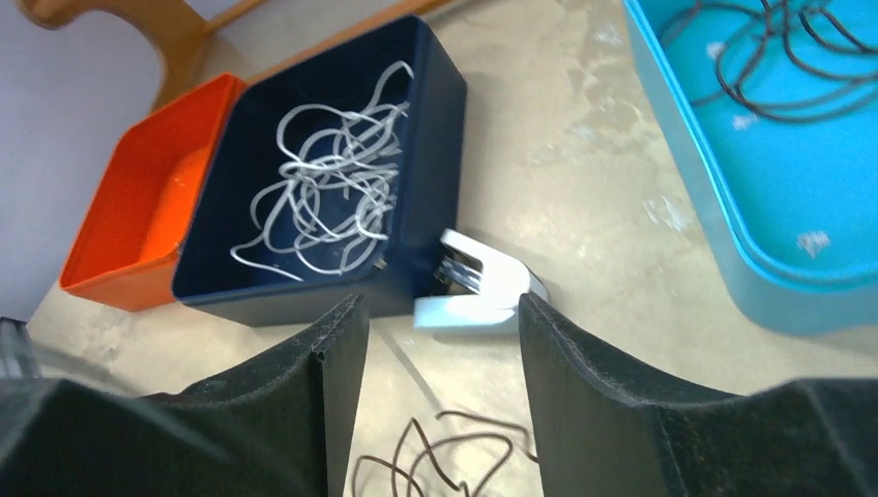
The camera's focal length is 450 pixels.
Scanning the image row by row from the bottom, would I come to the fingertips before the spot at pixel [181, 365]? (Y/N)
N
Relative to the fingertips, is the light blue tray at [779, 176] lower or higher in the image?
Higher
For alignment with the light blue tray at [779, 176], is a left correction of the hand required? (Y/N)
N
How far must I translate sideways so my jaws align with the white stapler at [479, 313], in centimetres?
1.7 centimetres to the right
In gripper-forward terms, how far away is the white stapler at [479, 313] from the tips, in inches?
Approximately 1.3 inches
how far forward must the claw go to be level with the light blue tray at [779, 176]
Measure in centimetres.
Approximately 6.8 centimetres
